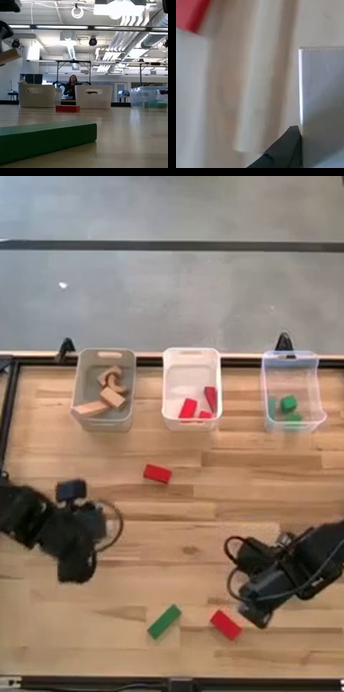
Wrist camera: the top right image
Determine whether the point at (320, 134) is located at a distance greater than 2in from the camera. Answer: Yes.
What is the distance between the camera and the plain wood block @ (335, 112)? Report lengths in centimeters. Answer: About 8.5cm.
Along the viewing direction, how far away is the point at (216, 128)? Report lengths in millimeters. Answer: About 232mm.
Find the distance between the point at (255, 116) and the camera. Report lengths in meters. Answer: About 0.220m.
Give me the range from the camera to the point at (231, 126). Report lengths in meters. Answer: About 0.227m.
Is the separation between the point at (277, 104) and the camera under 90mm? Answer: No.
